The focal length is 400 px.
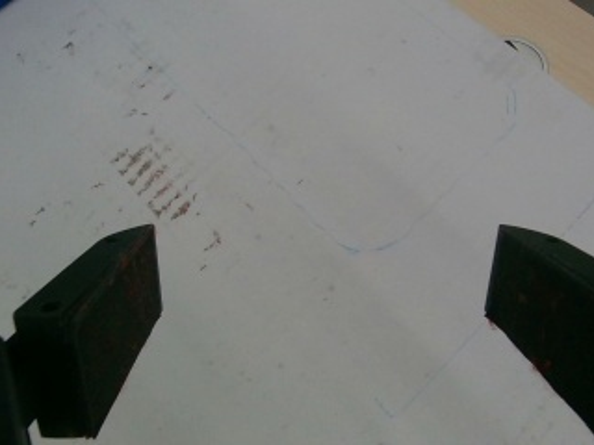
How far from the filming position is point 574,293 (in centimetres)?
7.4

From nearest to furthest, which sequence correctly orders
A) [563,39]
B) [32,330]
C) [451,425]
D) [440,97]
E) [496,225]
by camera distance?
[32,330] → [451,425] → [496,225] → [440,97] → [563,39]

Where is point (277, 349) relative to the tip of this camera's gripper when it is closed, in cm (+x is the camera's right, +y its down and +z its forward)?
(-1.7, 7.0, 12.9)

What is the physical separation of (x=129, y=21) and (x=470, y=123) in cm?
27.0

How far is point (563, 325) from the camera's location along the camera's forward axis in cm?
7.7

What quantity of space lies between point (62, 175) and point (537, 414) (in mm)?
334

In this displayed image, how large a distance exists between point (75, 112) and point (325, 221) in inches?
7.97

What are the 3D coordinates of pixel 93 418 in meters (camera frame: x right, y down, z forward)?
(-0.035, 0.034, 0.068)

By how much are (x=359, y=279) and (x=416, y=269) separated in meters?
0.036

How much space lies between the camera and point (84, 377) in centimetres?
6.4

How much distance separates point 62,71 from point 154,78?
7.6 cm

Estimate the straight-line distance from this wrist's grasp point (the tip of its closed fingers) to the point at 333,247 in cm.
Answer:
14.6

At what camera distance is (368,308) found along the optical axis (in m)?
0.246

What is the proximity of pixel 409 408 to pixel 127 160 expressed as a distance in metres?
0.242

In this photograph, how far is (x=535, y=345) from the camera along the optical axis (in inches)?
3.33

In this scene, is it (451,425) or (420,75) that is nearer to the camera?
(451,425)

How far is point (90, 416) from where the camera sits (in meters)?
0.067

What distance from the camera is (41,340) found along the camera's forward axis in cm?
6.1

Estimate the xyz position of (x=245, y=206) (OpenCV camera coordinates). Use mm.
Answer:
(-34, -10, 268)

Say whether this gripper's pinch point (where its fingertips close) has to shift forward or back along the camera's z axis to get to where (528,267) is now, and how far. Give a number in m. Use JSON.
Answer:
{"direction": "back", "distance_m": 0.027}

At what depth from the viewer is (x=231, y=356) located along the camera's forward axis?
0.241 m

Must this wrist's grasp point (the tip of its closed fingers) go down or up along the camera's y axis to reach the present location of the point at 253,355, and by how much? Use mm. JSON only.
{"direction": "down", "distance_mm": 73}

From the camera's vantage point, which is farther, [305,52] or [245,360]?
[305,52]

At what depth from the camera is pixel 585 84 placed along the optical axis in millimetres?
296

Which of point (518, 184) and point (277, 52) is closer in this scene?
point (518, 184)

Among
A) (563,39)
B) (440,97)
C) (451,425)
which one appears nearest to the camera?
(451,425)

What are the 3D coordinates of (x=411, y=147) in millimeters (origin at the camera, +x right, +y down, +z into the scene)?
(77, -51, 274)
